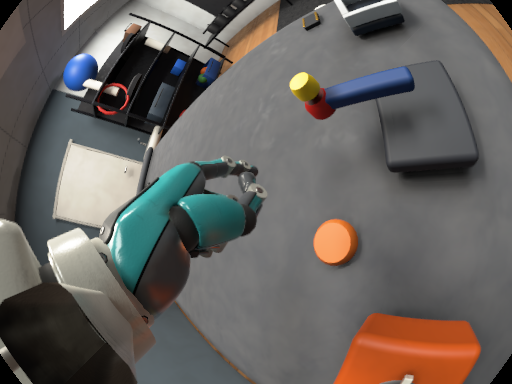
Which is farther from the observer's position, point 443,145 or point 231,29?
point 231,29

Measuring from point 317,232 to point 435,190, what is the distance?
127 mm

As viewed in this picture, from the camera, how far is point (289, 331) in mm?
180

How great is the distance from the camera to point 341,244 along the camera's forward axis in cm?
15.5

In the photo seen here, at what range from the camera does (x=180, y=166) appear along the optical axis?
7.8 cm

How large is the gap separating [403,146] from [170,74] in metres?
3.416

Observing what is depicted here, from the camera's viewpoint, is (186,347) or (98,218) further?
(98,218)

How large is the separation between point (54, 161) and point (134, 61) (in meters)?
2.018

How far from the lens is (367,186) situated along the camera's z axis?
0.160 m

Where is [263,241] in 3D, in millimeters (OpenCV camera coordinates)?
(11, 69, 249)

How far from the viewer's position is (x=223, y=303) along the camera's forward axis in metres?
0.285

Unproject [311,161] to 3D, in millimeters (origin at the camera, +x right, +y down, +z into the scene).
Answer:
(69, -38, 218)

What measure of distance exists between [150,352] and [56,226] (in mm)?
2215

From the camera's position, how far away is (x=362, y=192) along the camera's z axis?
163mm

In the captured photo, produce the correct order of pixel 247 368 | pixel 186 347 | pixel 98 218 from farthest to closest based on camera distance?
pixel 98 218 → pixel 186 347 → pixel 247 368

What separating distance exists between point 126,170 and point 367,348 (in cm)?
297.1

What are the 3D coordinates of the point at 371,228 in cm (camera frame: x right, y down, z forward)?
(11.1, 3.5, 14.8)

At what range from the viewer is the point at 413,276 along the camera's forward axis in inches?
4.15

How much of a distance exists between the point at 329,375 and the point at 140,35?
364.1cm

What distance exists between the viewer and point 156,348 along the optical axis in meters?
1.253

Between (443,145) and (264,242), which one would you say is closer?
(443,145)

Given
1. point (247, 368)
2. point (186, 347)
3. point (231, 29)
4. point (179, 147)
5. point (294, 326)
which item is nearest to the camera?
point (294, 326)

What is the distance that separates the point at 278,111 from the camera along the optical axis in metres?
0.283
